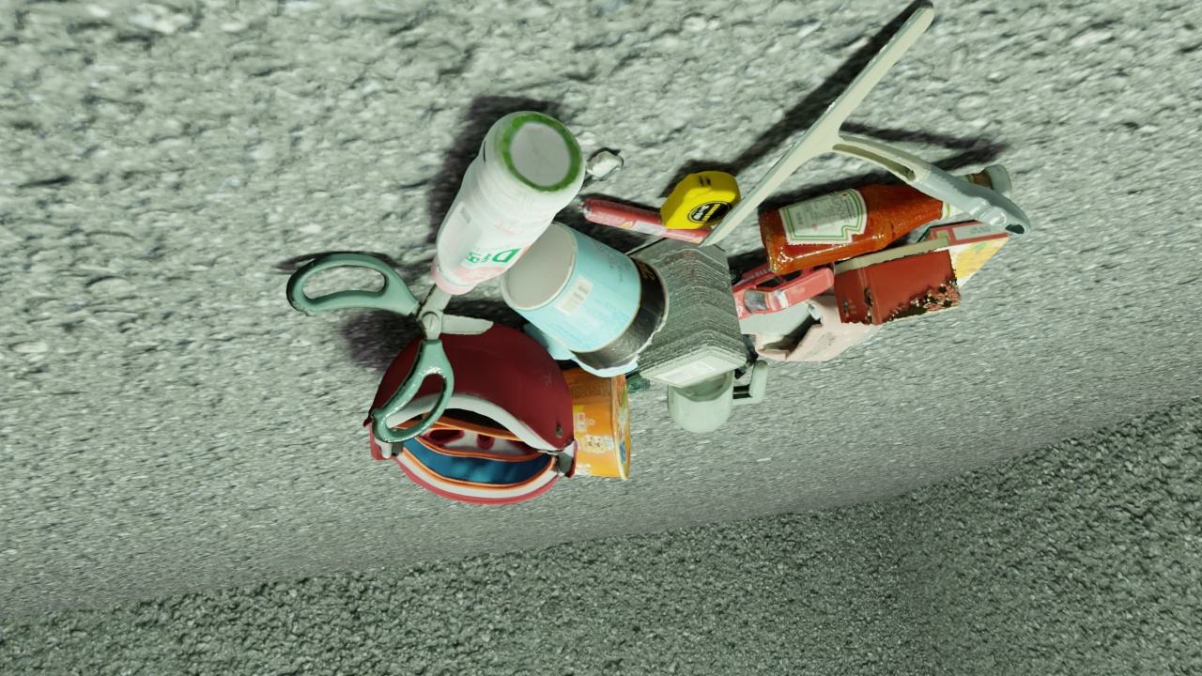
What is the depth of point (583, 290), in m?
0.671
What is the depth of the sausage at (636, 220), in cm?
71.6
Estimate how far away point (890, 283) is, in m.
0.783
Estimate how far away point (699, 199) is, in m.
0.665
